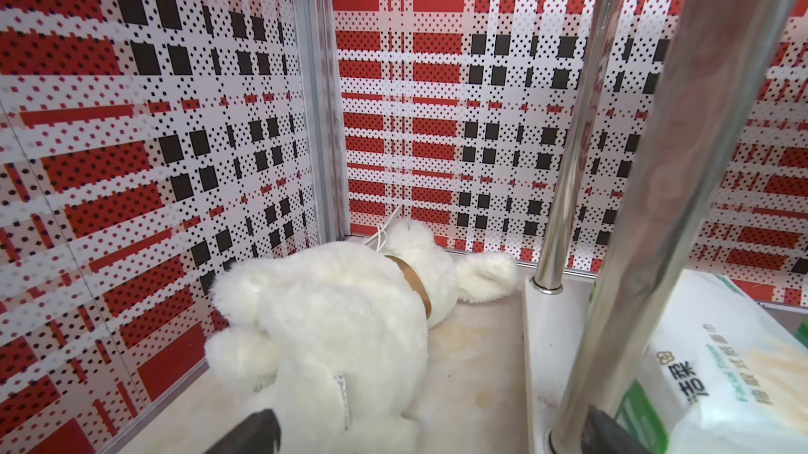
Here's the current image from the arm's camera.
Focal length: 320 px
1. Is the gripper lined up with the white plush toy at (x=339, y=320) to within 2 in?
No
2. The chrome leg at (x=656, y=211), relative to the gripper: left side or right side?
Right
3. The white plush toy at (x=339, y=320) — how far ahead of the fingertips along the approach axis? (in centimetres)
Approx. 9.1 cm
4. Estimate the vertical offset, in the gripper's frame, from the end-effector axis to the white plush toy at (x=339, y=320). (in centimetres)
Down: 3.7 cm
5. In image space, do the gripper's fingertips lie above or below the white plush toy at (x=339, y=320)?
Below
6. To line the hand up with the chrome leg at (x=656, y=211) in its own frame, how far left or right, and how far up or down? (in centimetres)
Right: 8.0 cm and up: 4.8 cm
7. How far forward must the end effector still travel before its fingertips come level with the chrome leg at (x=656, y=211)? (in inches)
Approx. 1.6 in
